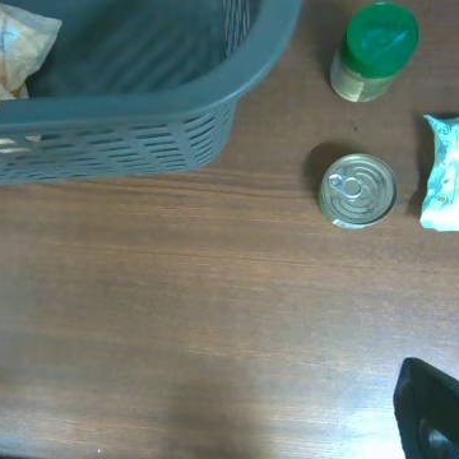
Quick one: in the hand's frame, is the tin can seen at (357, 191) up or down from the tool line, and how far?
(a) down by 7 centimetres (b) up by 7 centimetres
(a)
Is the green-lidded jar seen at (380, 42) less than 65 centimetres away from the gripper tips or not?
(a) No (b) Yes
(b)
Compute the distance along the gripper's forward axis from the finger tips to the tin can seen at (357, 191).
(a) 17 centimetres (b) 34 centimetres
(b)
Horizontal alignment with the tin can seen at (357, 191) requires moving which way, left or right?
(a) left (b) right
(b)
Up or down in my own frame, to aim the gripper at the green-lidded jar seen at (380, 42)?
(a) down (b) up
(b)
